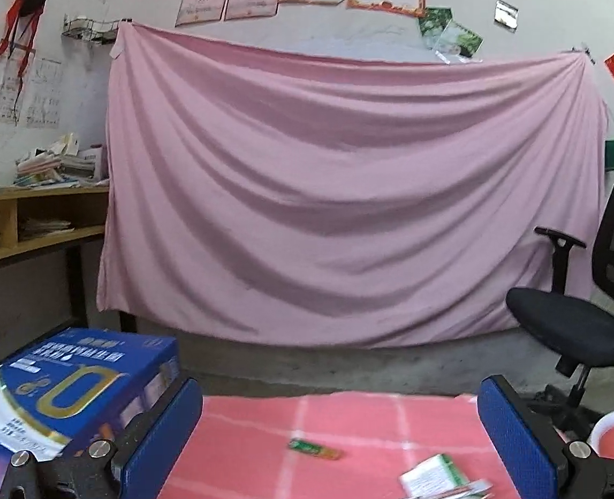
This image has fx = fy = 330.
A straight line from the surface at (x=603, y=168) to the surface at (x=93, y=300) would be 2141 millimetres long.
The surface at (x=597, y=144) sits 855 millimetres from the camera.
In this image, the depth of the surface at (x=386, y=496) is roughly 192 millimetres.
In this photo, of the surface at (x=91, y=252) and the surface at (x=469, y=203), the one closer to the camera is the surface at (x=469, y=203).
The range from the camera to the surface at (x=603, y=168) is 860 millimetres.
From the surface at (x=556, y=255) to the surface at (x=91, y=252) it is 1755 millimetres.
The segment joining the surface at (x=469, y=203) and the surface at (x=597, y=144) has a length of 659 millimetres.
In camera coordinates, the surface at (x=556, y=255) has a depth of 880 millimetres.
